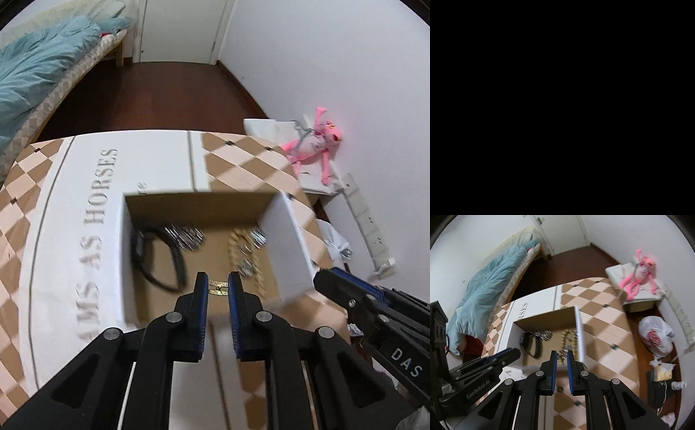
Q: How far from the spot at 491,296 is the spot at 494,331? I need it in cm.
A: 26.4 cm
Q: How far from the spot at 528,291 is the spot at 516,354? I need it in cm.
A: 137.4 cm
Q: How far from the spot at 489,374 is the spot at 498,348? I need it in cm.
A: 30.5 cm
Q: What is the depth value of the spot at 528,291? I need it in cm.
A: 133.7 cm
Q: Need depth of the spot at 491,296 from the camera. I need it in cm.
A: 50.0 cm
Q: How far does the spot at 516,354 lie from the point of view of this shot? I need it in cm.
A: 14.5 cm
